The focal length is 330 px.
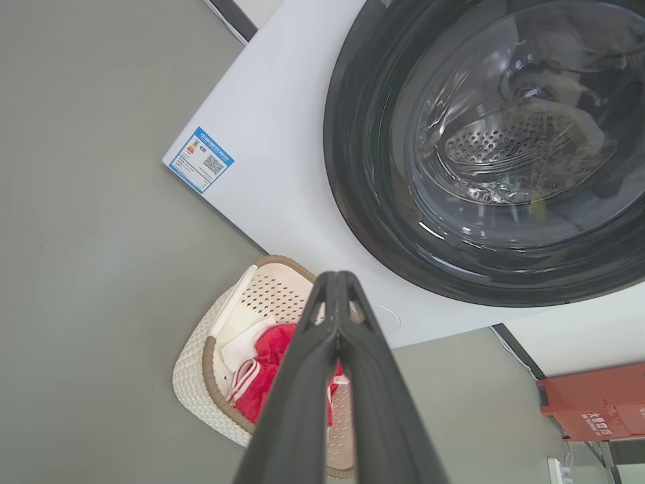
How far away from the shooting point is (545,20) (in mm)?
325

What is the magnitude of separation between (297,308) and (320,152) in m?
0.256

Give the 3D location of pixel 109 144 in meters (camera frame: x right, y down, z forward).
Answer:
(-0.328, -0.150, 0.527)

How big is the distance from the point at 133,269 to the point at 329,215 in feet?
0.997

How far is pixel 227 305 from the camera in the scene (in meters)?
0.399

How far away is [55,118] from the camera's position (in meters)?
0.479

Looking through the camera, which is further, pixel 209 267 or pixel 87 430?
pixel 209 267

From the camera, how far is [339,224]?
1.847ft

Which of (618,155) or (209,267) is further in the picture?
(209,267)

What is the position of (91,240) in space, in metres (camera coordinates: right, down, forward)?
(-0.310, -0.001, 0.453)

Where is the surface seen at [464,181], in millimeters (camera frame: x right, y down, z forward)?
(214, -92, 487)

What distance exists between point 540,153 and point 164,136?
0.610 meters

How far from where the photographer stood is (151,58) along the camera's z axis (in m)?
0.651

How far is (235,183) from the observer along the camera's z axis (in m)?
0.581

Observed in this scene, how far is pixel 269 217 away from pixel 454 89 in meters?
0.359

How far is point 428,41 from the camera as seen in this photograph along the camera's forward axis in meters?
0.361

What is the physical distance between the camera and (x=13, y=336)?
355 mm

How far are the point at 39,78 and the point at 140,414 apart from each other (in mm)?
487

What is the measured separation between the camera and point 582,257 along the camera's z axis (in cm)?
45.3

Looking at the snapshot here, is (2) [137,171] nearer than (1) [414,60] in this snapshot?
No

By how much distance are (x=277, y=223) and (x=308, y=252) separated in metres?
0.079
